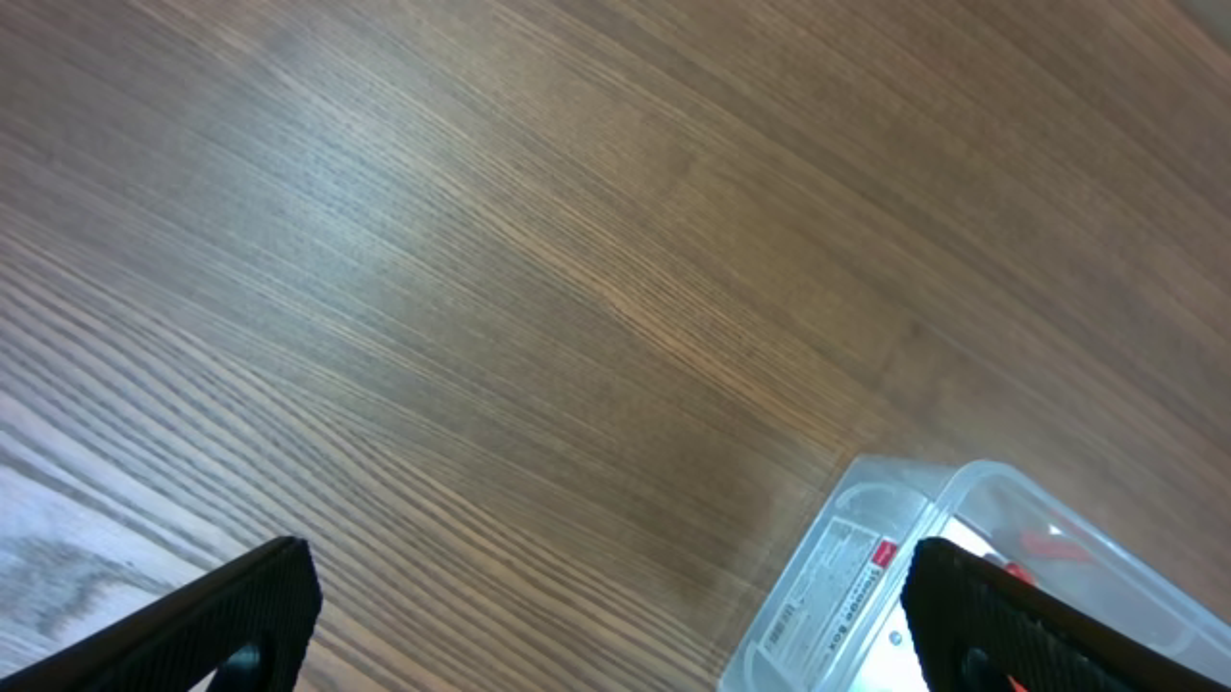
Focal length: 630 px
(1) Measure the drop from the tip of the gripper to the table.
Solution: 235 mm
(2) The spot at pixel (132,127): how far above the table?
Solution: 0 mm
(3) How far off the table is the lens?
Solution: 330 mm
